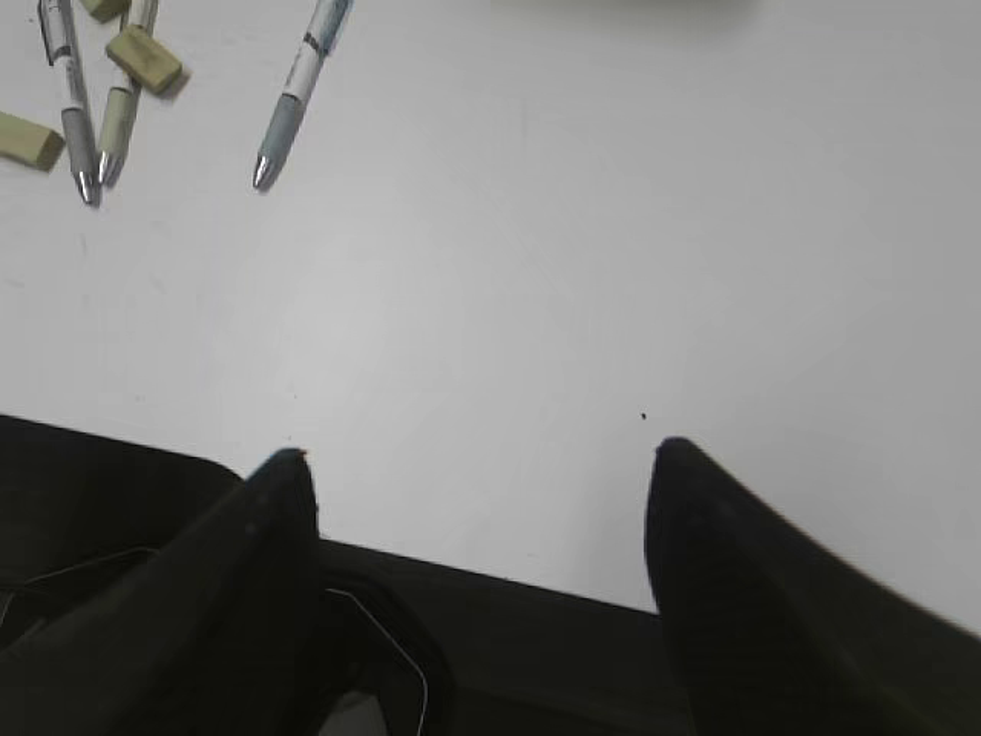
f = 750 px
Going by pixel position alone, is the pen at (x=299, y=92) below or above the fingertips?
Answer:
above
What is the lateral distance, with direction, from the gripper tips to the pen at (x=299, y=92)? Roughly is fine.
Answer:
left by 0.09 metres
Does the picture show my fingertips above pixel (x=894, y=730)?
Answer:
yes
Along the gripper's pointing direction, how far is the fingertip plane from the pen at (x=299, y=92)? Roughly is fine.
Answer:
0.33 metres
